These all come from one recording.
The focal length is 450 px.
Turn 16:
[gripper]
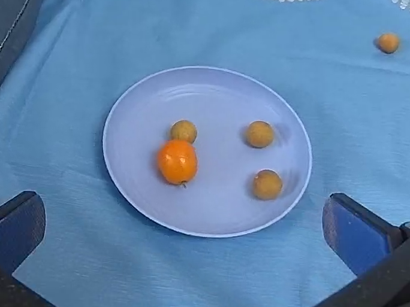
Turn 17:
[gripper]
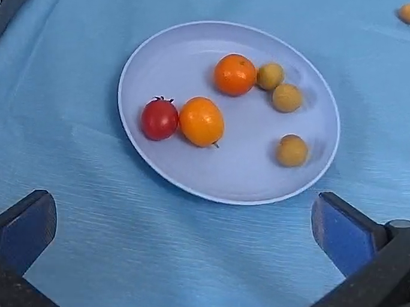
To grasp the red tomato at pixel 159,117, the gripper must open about three centimetres.
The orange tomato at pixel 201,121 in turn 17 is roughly four centimetres across.
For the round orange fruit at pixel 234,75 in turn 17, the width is four centimetres.
